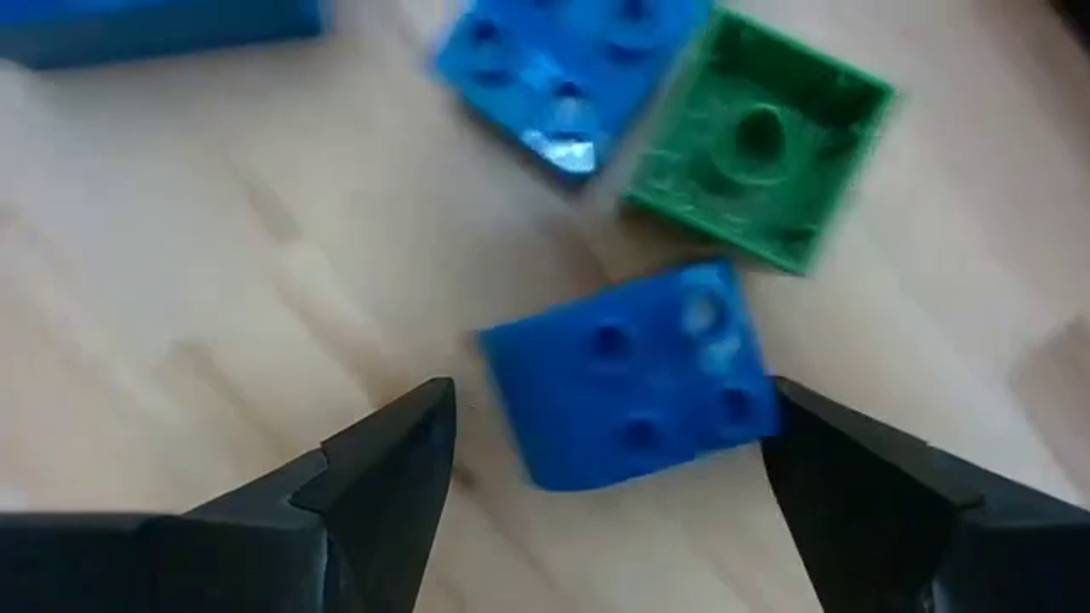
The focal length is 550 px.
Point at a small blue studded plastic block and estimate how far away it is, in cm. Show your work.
Location: (634, 395)
Edge pixels: (508, 422), (757, 339)
Size in pixels = sqrt((757 - 508)^2 + (422 - 339)^2) = 262 px
Actual size: about 4.2 cm
Distance = focal length * actual size / size in pixels = 550 * 4.2 / 262 = 8.8 cm
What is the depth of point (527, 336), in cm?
8.8
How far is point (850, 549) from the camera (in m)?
0.08
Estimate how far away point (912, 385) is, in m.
0.10
